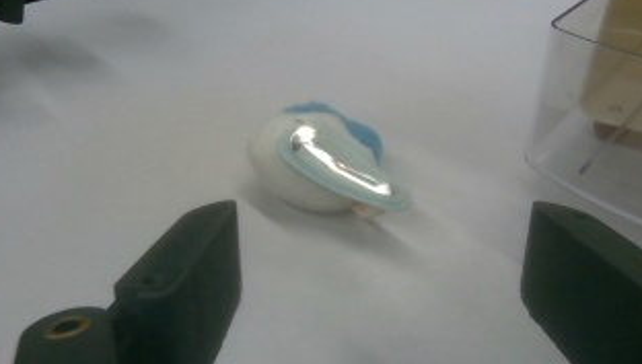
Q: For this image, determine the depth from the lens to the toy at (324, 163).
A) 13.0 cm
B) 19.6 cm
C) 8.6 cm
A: B)
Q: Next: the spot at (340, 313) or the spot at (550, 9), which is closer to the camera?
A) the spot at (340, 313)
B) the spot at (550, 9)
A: A)
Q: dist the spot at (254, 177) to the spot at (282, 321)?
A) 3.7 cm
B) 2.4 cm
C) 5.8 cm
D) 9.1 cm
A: D)
